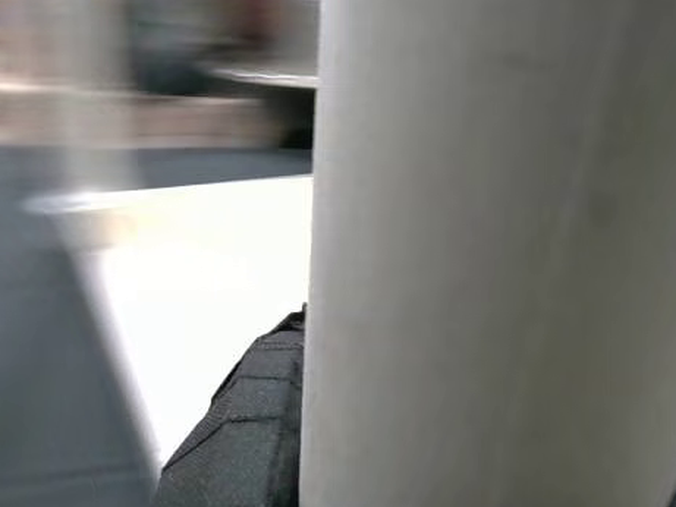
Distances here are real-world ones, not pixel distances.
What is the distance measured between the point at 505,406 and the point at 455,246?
1.6 centimetres

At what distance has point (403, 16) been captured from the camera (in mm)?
48

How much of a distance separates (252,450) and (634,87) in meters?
0.05

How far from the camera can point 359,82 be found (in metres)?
0.05

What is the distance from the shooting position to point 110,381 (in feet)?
1.02

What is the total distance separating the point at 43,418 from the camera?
11.41 inches

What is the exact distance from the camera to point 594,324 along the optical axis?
50 millimetres

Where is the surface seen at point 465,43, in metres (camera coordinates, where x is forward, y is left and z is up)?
(0.046, -0.010, 0.016)

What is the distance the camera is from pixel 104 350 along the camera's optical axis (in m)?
0.33

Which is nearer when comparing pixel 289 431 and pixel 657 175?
pixel 657 175

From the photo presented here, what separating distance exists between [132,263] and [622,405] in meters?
0.39

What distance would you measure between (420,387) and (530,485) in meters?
0.01

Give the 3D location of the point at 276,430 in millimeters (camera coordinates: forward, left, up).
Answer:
(67, 7, -20)

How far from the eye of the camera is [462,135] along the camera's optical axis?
4.8cm

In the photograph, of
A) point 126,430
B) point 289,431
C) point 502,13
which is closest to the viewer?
point 502,13

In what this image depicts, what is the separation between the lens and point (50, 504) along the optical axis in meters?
0.25

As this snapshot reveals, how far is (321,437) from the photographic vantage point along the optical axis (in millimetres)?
60

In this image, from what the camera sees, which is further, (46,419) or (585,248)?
(46,419)

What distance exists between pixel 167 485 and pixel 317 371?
20mm

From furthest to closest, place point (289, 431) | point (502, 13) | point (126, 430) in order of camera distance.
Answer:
point (126, 430) > point (289, 431) > point (502, 13)

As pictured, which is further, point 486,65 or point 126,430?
point 126,430

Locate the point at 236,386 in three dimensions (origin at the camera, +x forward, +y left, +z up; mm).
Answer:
(75, 13, -17)
